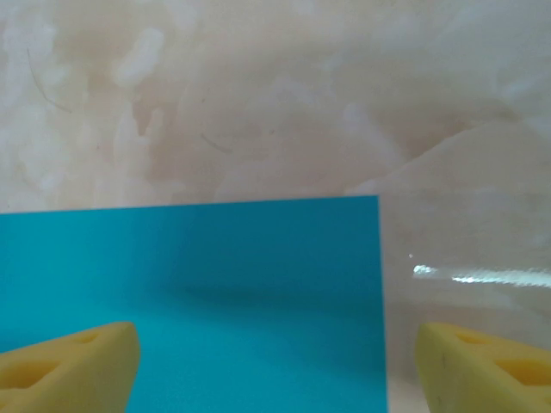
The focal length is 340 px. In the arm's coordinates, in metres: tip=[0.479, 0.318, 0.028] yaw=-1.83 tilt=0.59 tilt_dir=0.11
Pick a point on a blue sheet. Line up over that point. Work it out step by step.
Blue sheet: at (251, 298)
Where the gripper would land: (289, 323)
Offset right in the image ~ -0.013 m
Offset up in the image ~ 0.007 m
Image right, in the arm's axes = (cos(yaw), sin(yaw)) = (cos(-1.83), sin(-1.83)) = (-0.256, -0.967)
Image up, in the arm's axes = (-sin(yaw), cos(yaw)) = (0.967, -0.256)
Move = offset right * image right + offset up * image up = -0.013 * (-0.256, -0.967) + 0.007 * (0.967, -0.256) = (0.010, 0.011) m
New position = tip + move = (0.479, 0.318) + (0.010, 0.011) = (0.489, 0.329) m
Distance to move = sqrt(0.010**2 + 0.011**2) = 0.015 m
Already lined up (within 0.02 m)? 0.015 < 0.02, so yes
